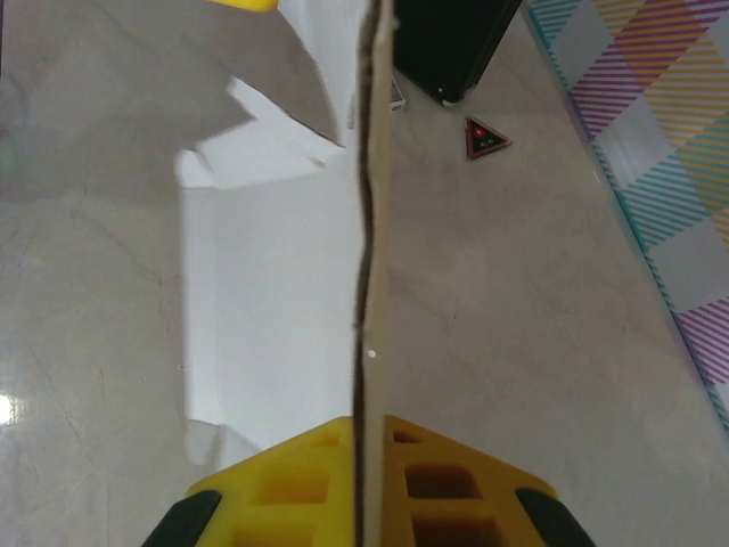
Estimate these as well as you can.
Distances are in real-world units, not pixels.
the spot at column 100, row 119 to the spot at column 260, row 459 straight line:
55.0 cm
the spot at column 100, row 119/the spot at column 445, row 474 closer to camera:
the spot at column 445, row 474
the spot at column 426, row 267 observed depth:
50.1 cm
nearest to cam (the spot at column 594, row 176|the spot at column 260, row 459):
the spot at column 260, row 459
the spot at column 460, row 400 distance from lens:
45.3 cm
viewer distance to the spot at column 394, row 362:
45.6 cm
the spot at column 445, row 474 to the spot at column 426, row 267 dist:
43.6 cm
